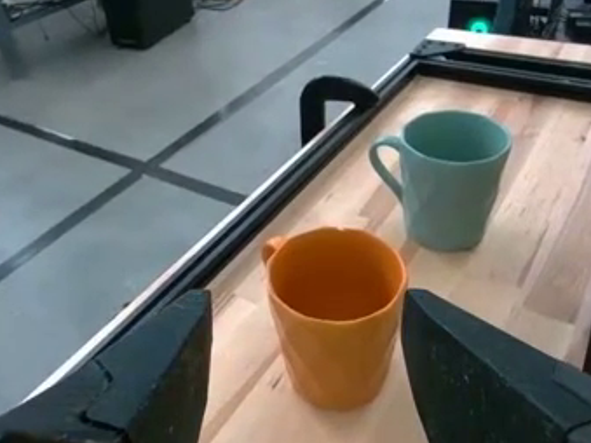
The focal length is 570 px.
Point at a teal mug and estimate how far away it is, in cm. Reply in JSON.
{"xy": [452, 145], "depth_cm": 50.5}
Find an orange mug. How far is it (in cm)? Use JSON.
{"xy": [335, 267], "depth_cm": 39.0}
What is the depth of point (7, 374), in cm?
157.0
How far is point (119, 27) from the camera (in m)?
3.573
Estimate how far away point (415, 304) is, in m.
0.100
